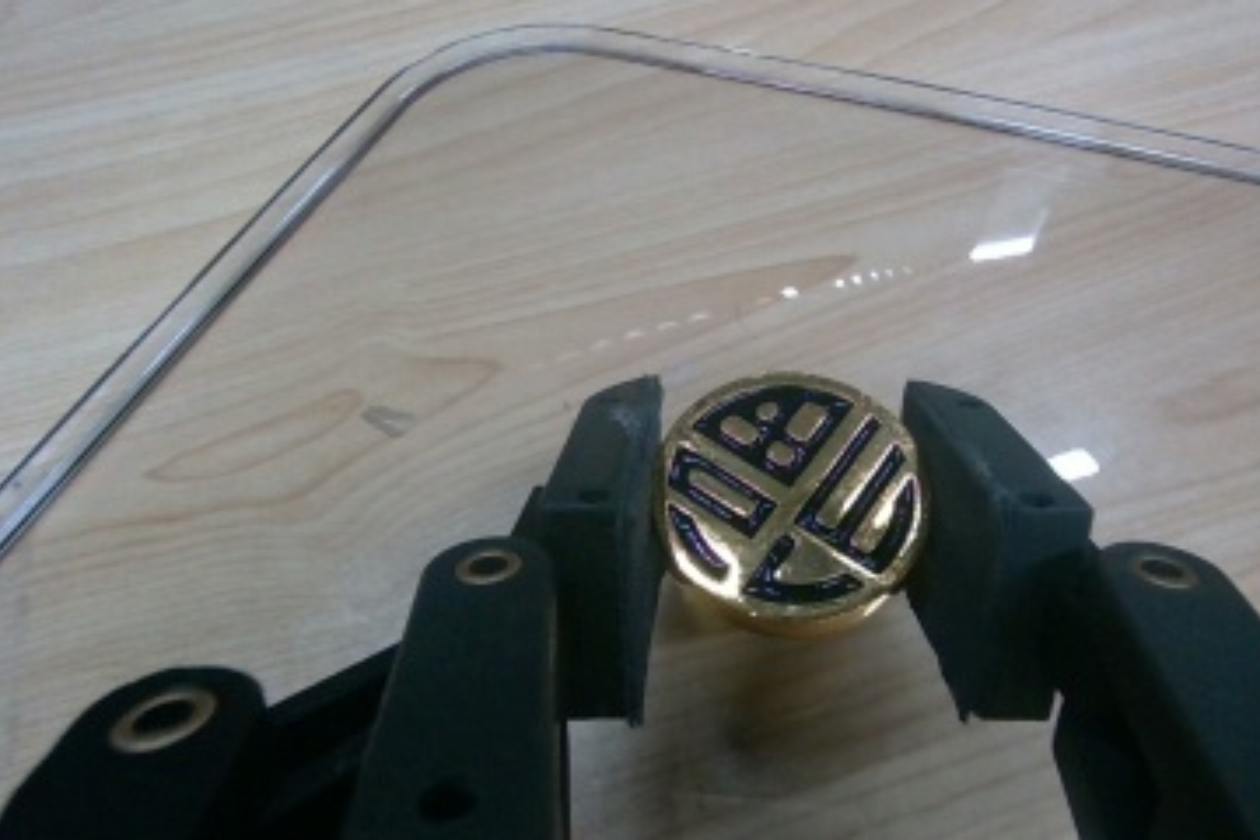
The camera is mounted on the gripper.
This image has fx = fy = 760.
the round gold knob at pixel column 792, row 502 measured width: 1in.
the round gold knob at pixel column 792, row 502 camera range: 3in.
